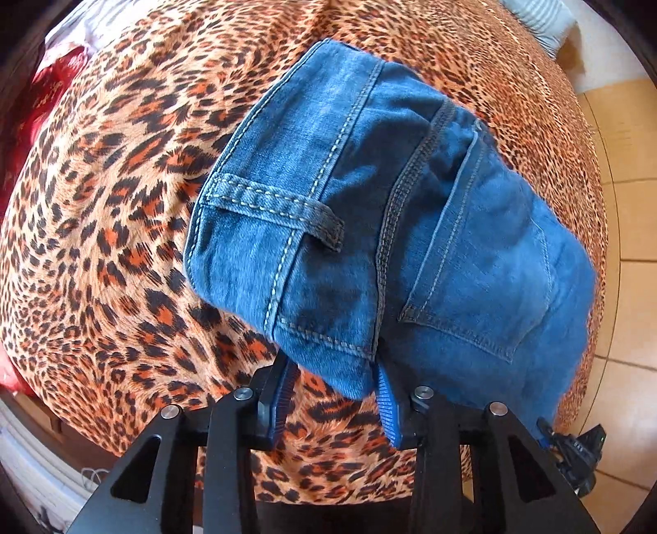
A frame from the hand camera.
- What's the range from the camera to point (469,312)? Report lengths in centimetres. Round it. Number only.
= 14
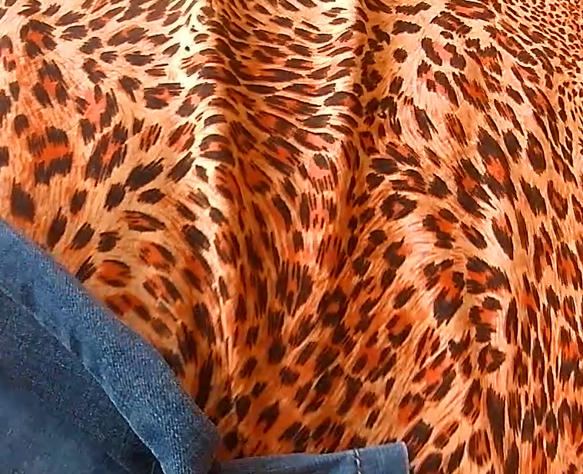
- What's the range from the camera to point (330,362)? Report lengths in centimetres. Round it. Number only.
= 17
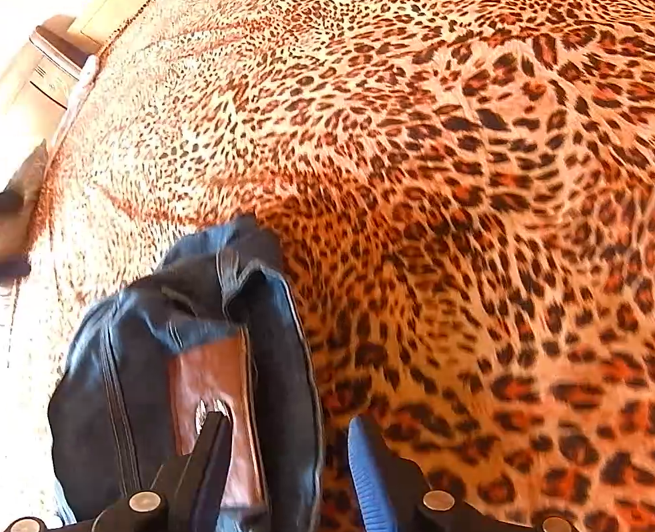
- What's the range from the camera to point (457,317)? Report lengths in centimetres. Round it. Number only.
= 18
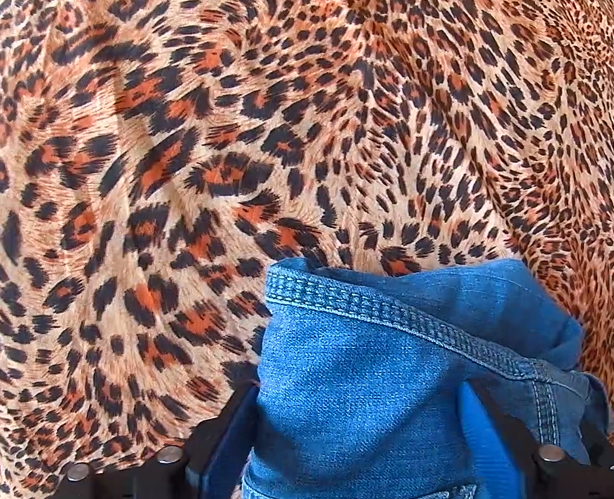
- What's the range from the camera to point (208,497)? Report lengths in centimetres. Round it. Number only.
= 6
